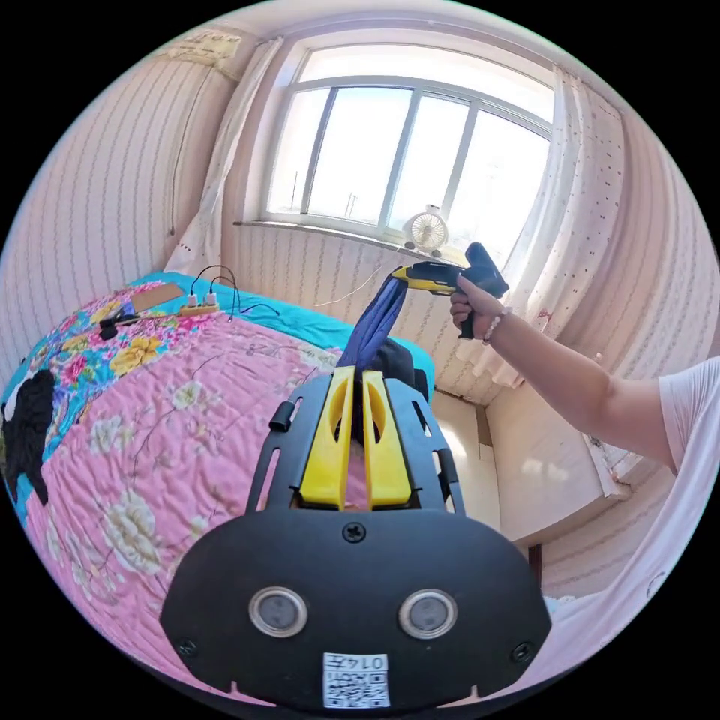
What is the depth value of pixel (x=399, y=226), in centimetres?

around 125.3 centimetres

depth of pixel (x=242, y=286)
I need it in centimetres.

around 167.9 centimetres

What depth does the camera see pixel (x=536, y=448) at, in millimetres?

around 903 millimetres

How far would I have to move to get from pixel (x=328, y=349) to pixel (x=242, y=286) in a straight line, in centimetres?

around 148.9 centimetres

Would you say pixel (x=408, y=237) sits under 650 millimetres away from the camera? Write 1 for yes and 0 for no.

0

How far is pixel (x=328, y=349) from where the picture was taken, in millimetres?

around 768 millimetres

